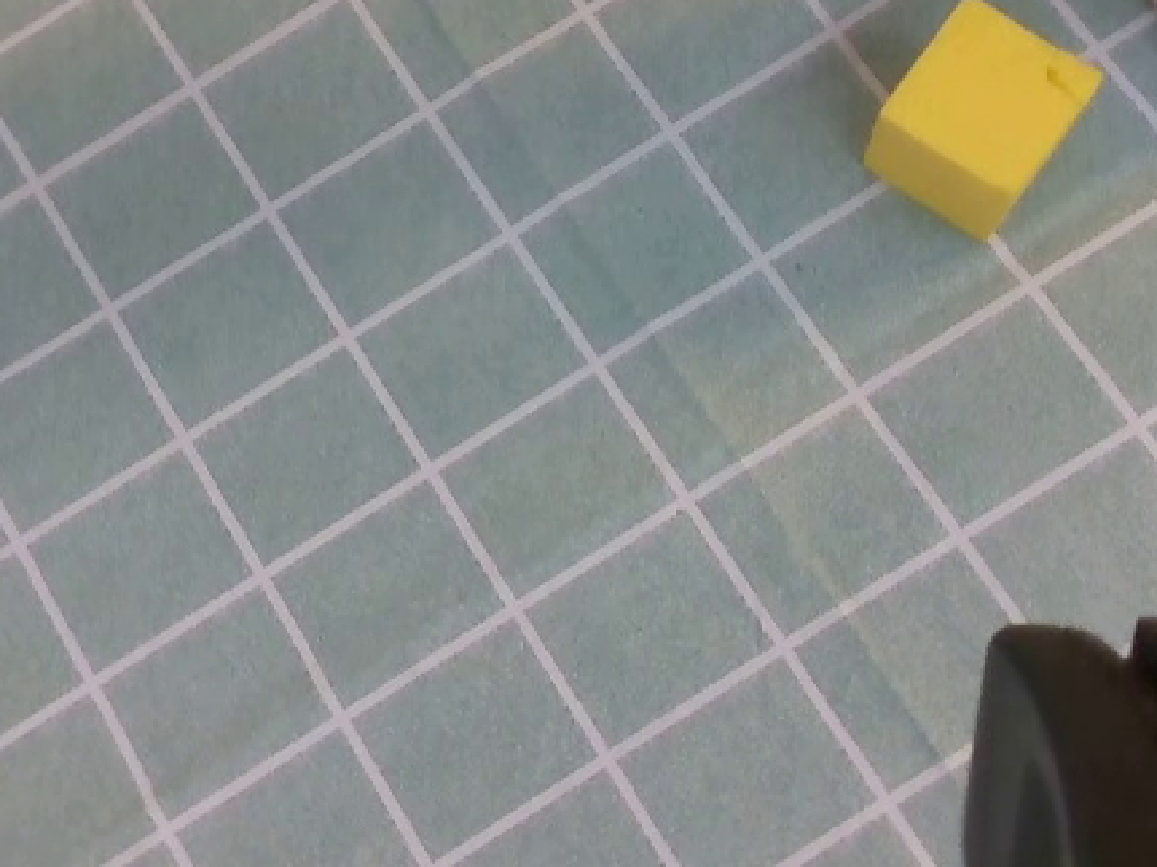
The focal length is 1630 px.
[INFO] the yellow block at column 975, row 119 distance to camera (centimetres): 36.2
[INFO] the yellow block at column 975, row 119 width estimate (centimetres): 3.5
